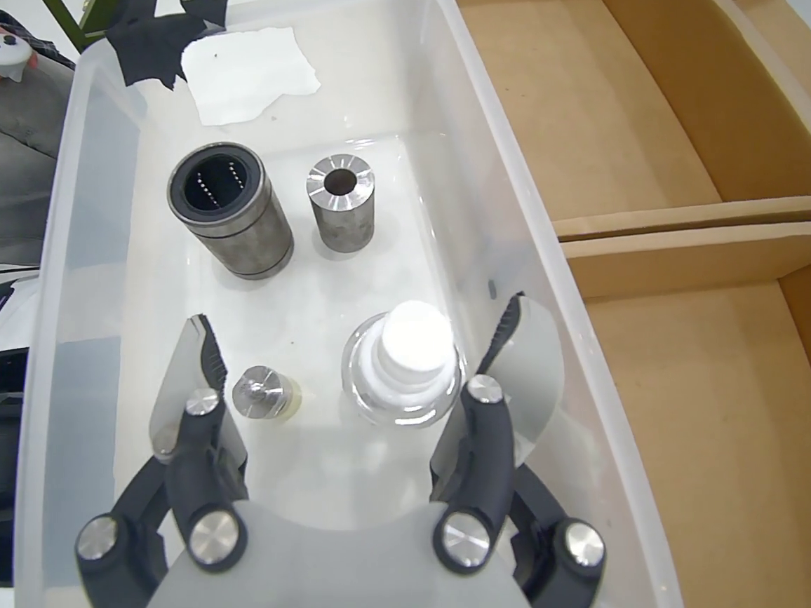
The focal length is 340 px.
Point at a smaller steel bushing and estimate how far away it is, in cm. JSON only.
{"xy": [340, 204], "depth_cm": 18.4}
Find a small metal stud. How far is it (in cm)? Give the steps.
Position in the image: (264, 391)
Endpoints: (265, 366), (265, 419)
Span in pixels = 419 - 366 = 53 px
Real span ≈ 2.6 cm
Distance = focal length · real span / span in pixels = 340 · 2.6 / 53 = 16.7 cm
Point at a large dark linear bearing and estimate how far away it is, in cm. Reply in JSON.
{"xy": [229, 210], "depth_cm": 16.4}
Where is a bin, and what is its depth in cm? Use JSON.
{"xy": [478, 98], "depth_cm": 14.4}
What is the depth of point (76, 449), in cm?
12.5
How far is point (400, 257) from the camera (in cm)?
22.9
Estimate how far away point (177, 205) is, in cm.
16.8
